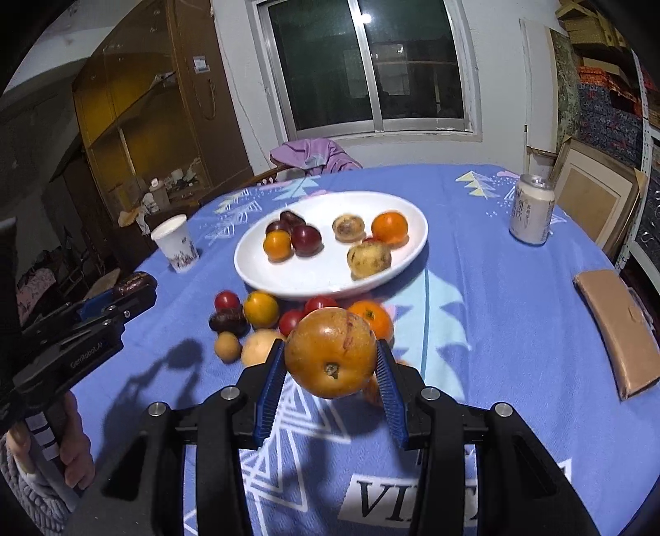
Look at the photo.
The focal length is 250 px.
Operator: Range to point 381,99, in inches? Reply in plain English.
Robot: Point 381,99 has a depth from the camera of 45.2 in.
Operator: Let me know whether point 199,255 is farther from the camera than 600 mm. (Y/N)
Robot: N
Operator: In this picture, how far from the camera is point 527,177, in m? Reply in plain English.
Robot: Point 527,177 has a depth from the camera of 0.253 m.
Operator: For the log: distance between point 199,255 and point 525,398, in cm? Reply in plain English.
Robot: Taking depth into account, point 199,255 and point 525,398 are 51.5 cm apart.
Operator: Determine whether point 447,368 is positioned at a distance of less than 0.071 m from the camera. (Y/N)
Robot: N
